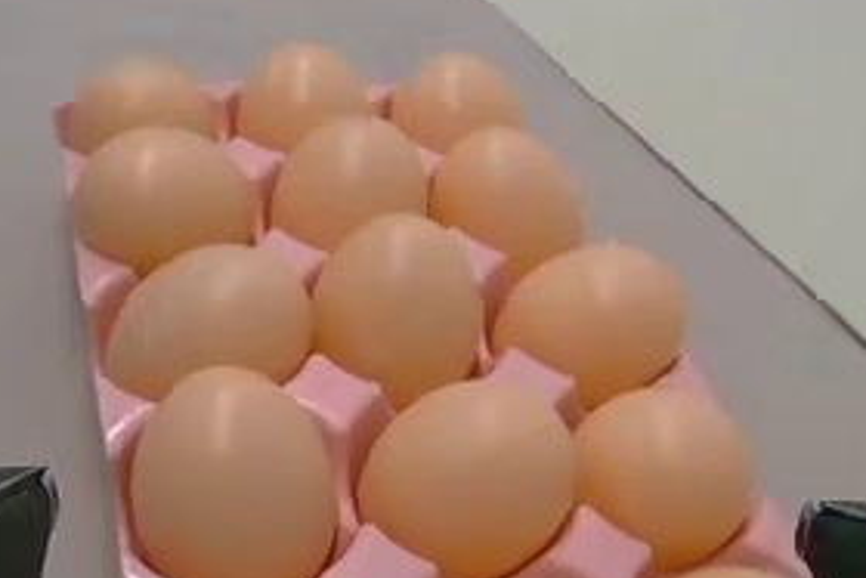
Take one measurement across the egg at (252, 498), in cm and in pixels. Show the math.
Real size ≈ 4.3 cm
Edge pixels: (139, 432), (331, 545)
Size in pixels = √((331 − 139)² + (545 − 432)²) = 223 px
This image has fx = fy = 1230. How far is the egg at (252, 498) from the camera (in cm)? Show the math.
Depth = focal length × real size / size in pixels = 1230 × 4.3 / 223 = 23.7 cm
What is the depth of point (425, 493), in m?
0.234
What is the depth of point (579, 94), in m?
0.442
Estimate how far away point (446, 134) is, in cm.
34.3
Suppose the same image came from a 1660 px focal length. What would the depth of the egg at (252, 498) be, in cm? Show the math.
Depth = focal length × real size / size in pixels = 1660 × 4.3 / 223 = 32.0 cm
